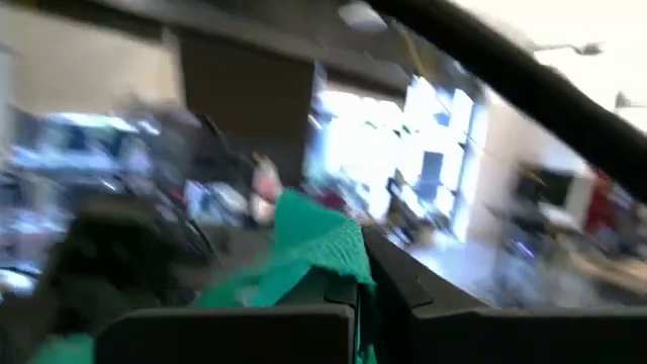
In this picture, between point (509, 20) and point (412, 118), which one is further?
point (412, 118)

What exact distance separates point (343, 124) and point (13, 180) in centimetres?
296.8

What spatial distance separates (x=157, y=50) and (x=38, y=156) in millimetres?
1253

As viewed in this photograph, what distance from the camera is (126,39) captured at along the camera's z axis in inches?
105.10

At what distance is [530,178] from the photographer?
333.0 centimetres

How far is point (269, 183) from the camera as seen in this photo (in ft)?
10.793

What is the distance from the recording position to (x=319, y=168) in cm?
374.1

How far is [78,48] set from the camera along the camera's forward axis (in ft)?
8.278

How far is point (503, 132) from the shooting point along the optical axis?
3667 millimetres

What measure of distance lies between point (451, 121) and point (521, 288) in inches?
79.05

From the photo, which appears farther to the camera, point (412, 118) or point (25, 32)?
point (412, 118)

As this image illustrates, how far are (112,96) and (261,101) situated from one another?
127.6 centimetres

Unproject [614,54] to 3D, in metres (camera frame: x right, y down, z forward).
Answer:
(2.523, -1.140, 2.870)

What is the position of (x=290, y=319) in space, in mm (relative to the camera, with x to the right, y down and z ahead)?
(-4, 15, 35)

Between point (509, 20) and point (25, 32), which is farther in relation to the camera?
point (509, 20)

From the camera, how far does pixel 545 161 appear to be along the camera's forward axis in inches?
127.76

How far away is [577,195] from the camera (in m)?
2.889

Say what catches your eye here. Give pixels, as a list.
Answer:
- bandage [314,248]
